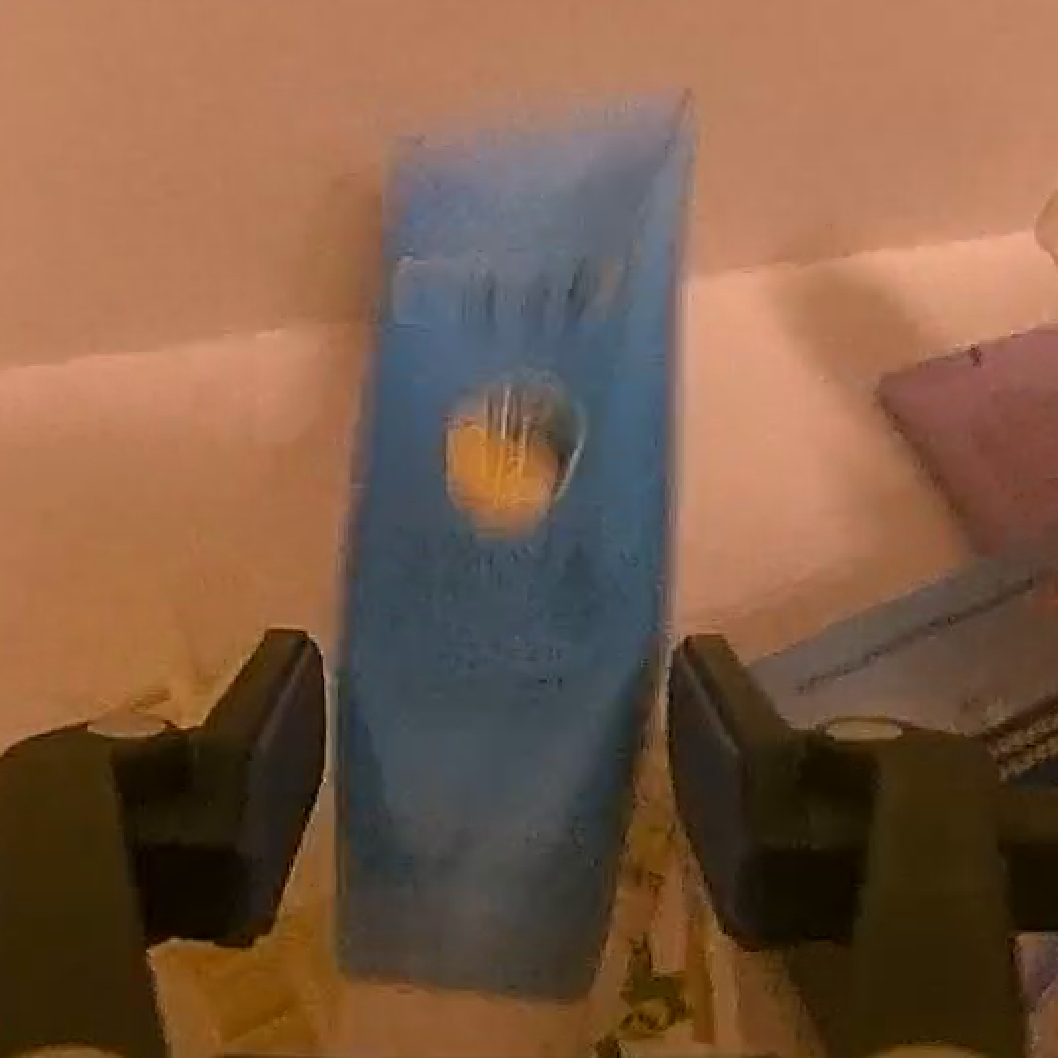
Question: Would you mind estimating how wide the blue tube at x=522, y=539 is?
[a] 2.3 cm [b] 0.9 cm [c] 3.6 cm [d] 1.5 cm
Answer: c

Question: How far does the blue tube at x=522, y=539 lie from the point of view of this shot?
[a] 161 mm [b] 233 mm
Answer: a

